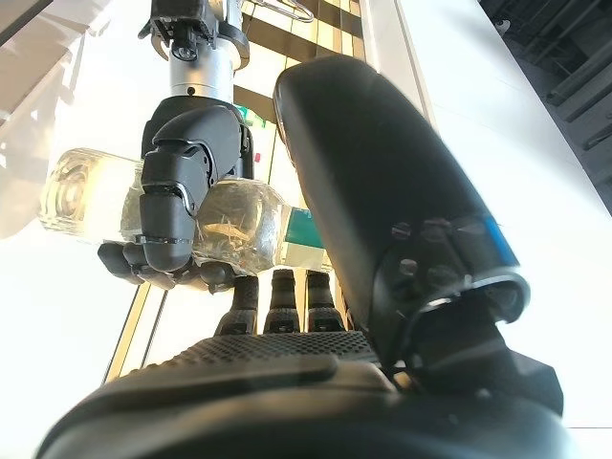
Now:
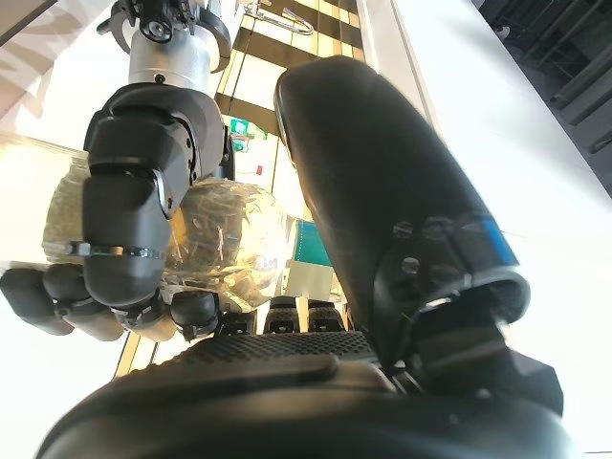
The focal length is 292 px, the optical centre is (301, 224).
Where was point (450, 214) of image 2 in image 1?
on the gripper
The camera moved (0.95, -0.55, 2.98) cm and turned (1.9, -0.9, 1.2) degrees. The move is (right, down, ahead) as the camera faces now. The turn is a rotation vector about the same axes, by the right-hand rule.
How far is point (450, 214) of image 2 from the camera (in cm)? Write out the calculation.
Match in image 1: it moves with the camera, so can't triangulate
Estimated depth ~ 5.6 cm
